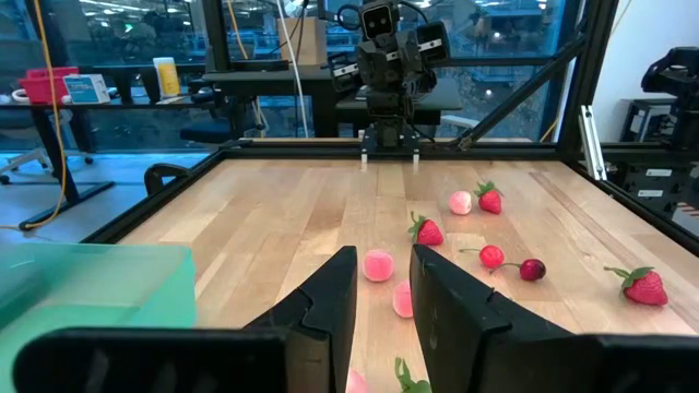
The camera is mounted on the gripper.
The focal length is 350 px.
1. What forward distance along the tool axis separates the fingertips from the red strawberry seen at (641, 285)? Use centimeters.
18.4 cm
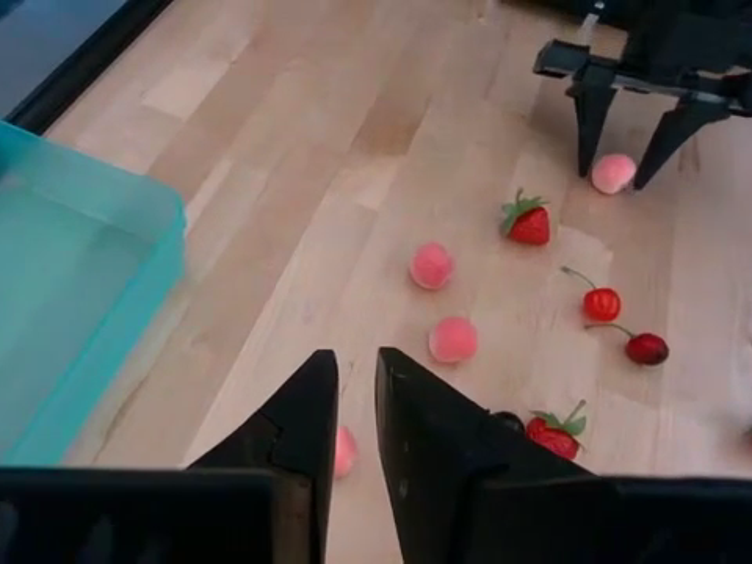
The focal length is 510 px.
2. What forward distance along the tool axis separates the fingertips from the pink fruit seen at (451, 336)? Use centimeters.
21.6 cm
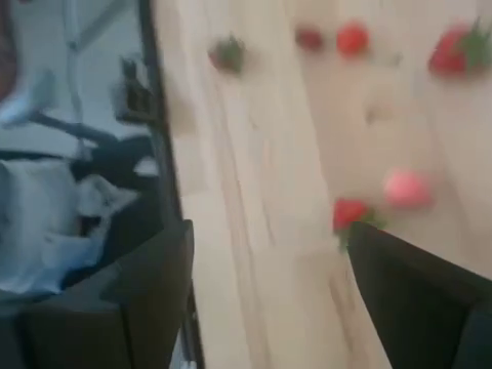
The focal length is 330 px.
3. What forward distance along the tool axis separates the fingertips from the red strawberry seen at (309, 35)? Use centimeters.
22.3 cm
